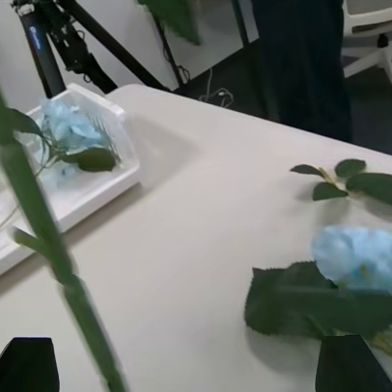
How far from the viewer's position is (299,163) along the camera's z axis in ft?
1.672

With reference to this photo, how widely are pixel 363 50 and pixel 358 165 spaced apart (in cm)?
177.6

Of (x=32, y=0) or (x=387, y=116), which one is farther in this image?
(x=387, y=116)

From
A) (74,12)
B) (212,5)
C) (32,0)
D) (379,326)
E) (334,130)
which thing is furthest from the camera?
(212,5)

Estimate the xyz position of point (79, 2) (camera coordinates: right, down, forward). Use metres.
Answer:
(-0.623, -1.037, 1.911)

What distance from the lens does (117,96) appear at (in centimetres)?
91.1

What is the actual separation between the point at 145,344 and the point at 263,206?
0.207 metres

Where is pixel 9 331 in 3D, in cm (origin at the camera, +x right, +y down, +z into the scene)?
(-21.9, 15.8, 44.7)

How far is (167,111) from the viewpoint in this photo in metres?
0.754

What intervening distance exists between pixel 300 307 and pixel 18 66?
2067mm

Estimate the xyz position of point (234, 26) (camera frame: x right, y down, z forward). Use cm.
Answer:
(26.2, -116.0, 251.0)

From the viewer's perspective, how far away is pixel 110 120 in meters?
0.567

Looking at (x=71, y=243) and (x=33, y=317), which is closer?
(x=33, y=317)

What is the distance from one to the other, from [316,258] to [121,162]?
0.392 m

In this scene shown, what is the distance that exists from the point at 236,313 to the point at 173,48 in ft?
7.258

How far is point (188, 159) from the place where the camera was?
1.963 feet

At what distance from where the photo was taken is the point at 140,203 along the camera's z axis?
55.4 cm

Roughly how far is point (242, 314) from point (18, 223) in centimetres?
40.7

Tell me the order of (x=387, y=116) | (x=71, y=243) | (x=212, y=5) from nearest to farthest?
1. (x=71, y=243)
2. (x=387, y=116)
3. (x=212, y=5)

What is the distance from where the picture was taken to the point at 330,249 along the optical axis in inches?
12.04

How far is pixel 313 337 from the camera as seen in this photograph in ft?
1.045

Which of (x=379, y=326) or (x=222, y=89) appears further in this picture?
(x=222, y=89)

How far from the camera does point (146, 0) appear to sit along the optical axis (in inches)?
2.88
